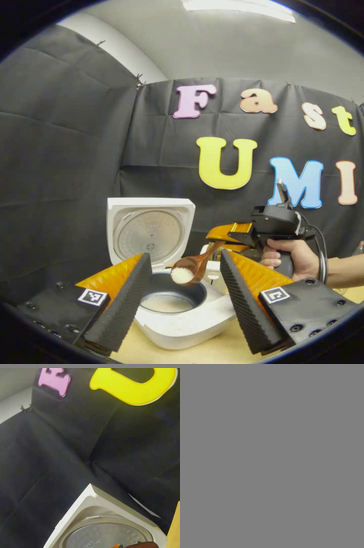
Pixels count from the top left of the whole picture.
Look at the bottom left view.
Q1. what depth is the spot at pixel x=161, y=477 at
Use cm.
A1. 54.3 cm

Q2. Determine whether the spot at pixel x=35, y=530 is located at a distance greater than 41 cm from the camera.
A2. yep

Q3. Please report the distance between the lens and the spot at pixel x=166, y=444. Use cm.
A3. 47.7 cm

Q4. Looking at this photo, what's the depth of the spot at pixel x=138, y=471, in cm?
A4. 59.7 cm

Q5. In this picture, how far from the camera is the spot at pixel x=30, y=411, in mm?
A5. 847 mm

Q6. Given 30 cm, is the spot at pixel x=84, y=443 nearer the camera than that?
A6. nope

